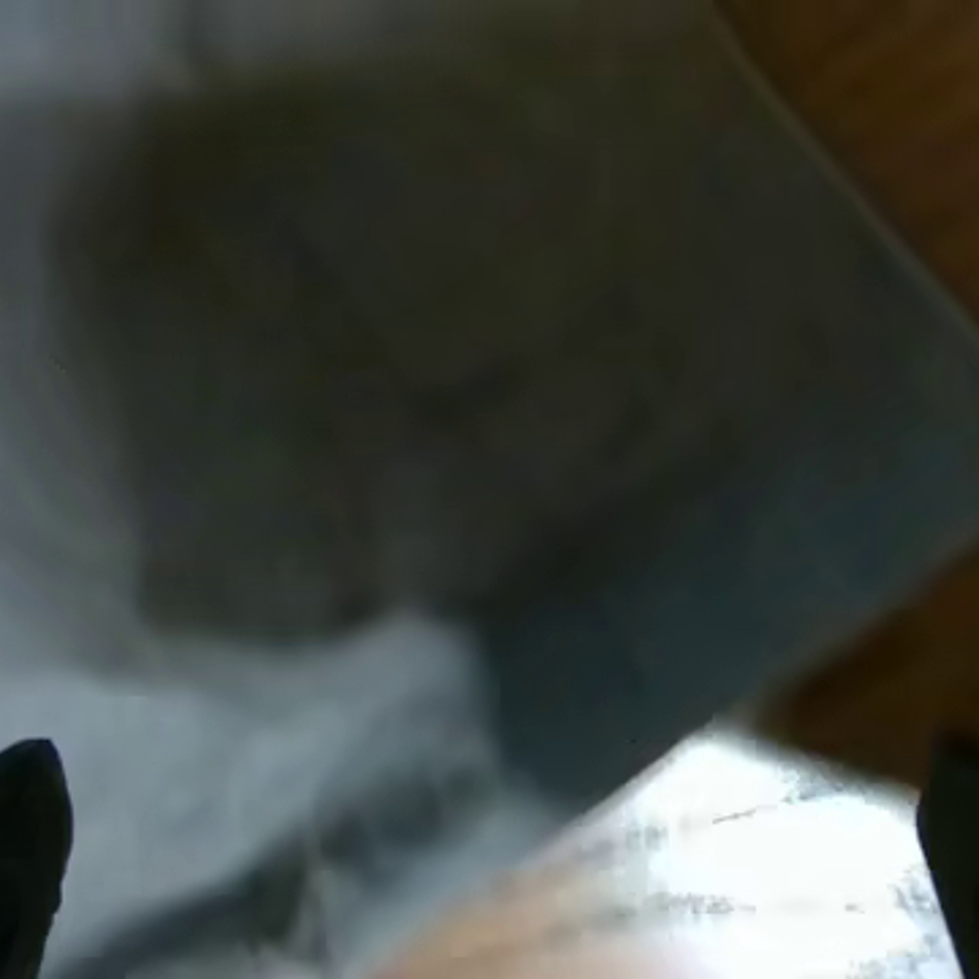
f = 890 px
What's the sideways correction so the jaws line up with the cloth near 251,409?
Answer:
0.032 meters left
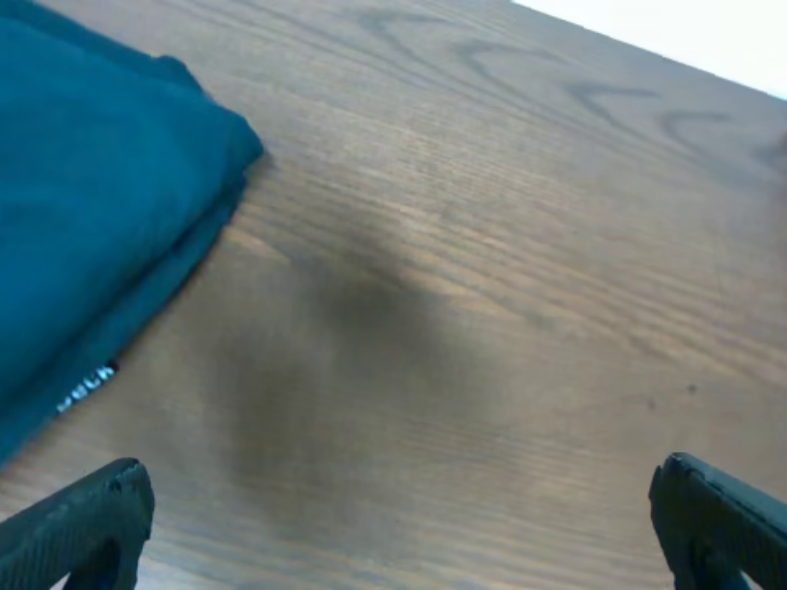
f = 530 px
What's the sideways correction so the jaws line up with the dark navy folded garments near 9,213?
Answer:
0.147 meters left
